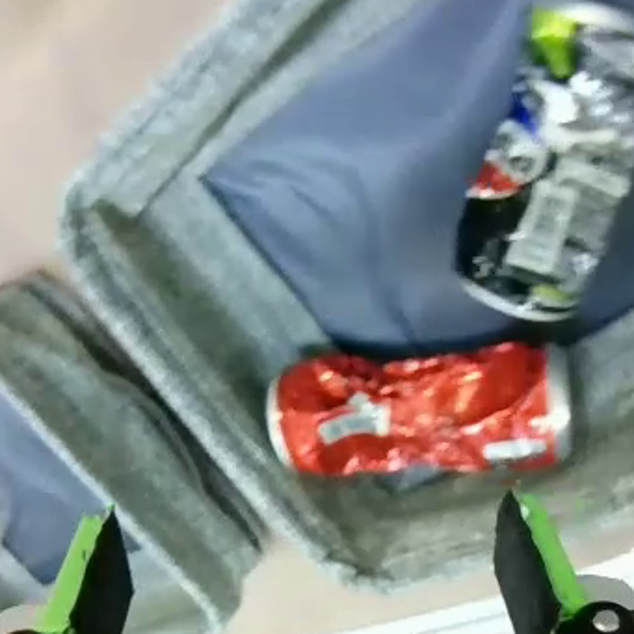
Looking at this picture, how long is the red can? Round it. Don't use digits.
Answer: Thirteen centimetres.
Determine the physical width of the red can. Round it. Don't use digits.
Answer: Five centimetres.
How much distance separates the camera from the red can? Round it. Don't use digits.
Answer: Twenty-seven centimetres.
